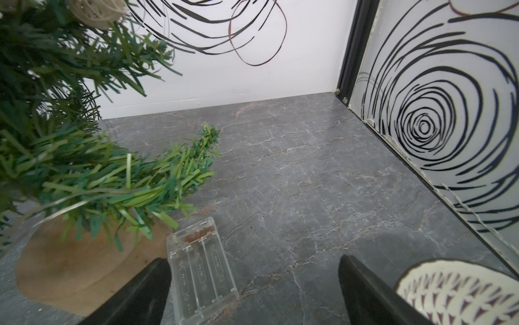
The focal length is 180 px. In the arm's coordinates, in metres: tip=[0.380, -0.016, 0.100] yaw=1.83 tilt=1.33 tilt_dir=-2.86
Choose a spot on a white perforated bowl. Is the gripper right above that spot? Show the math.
White perforated bowl: pixel (460, 292)
Spot straight below the gripper: (262, 313)
Offset right in the image ≈ 0.136 m
Offset up in the image ≈ 0.001 m
Image right, in the arm's axes = (cos(yaw), sin(yaw)) = (cos(1.83), sin(1.83)) = (-0.256, 0.967)
Image up, in the arm's axes = (-sin(yaw), cos(yaw)) = (-0.967, -0.256)
Move = offset right × image right + offset up × image up = 0.136 × (-0.256, 0.967) + 0.001 × (-0.967, -0.256) = (-0.036, 0.131) m
Target = tip + move = (0.380, -0.016) + (-0.036, 0.131) = (0.344, 0.115) m
Distance to move = √((-0.036)² + 0.131²) = 0.136 m
Lined up (within 0.02 m)? 0.136 ≥ 0.02, so no
